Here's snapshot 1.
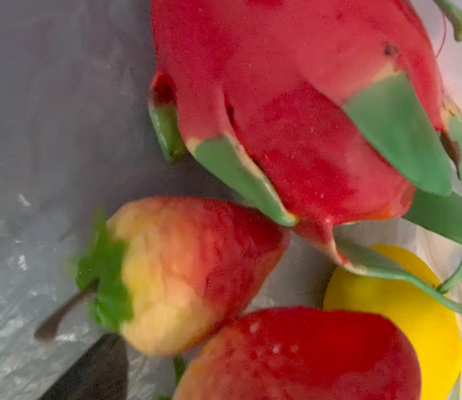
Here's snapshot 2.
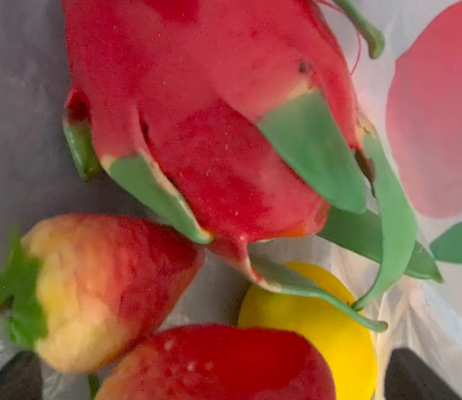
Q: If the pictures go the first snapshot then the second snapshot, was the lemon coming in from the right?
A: yes
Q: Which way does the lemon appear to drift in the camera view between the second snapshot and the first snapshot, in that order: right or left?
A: right
